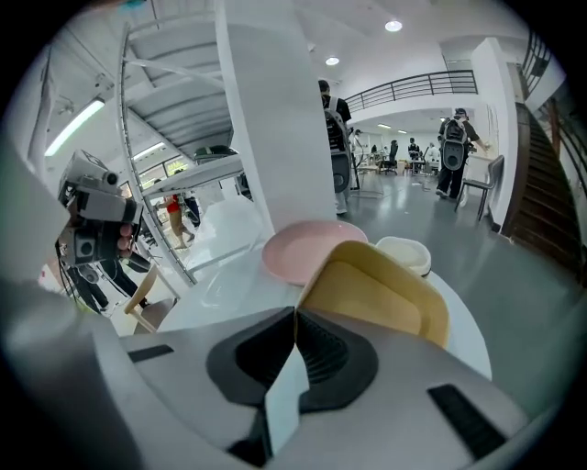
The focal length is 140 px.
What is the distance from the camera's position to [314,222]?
427 millimetres

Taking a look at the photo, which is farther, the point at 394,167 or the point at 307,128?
the point at 394,167

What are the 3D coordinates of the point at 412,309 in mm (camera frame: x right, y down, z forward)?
(144, 89, 129)

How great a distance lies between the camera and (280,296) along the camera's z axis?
0.26 meters

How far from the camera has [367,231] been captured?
1.28 meters

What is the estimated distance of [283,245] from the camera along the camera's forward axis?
39.3cm

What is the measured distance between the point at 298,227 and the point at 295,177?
0.499ft

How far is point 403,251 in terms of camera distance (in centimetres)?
19.1

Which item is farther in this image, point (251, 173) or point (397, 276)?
point (251, 173)

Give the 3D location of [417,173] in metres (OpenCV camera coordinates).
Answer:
(3.994, -2.114, 3.389)

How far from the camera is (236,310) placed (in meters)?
0.24

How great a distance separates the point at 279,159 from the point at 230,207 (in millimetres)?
1391

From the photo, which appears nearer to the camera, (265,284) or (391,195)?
(265,284)

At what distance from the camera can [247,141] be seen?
1.039 ft

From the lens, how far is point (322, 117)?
1.155 feet

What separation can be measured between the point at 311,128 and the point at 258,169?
20.9cm

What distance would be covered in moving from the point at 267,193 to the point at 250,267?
0.682 feet

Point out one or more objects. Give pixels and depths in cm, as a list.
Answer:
- container [375,294]: 13.9 cm
